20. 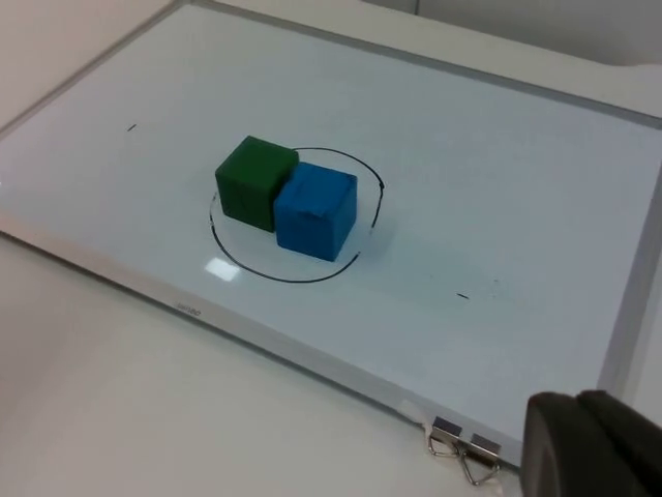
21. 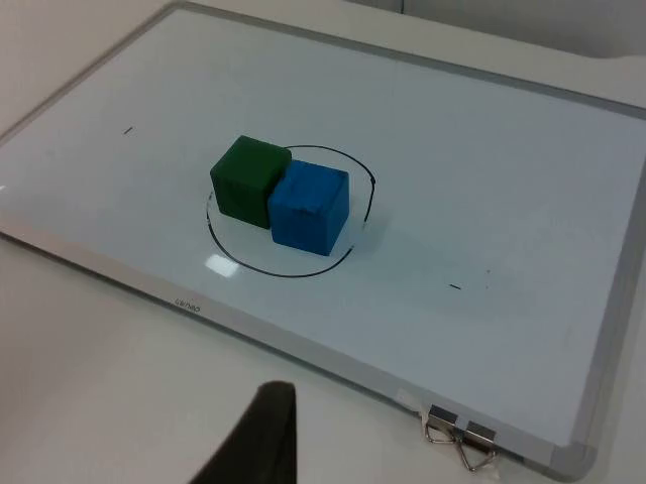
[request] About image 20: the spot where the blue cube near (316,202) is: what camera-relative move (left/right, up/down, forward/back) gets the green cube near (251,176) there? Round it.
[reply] right by 0.05 m, down by 0.02 m, back by 0.02 m
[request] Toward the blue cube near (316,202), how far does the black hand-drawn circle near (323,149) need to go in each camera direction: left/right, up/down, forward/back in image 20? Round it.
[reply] left by 0.00 m, down by 0.06 m, back by 0.11 m
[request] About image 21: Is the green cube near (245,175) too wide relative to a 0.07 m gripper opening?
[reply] no
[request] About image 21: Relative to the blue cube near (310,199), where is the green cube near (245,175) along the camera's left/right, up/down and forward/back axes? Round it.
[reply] left by 0.05 m, up by 0.02 m, forward by 0.02 m
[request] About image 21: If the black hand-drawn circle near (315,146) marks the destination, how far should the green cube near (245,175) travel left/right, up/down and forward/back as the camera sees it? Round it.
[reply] right by 0.05 m, up by 0.04 m, forward by 0.09 m
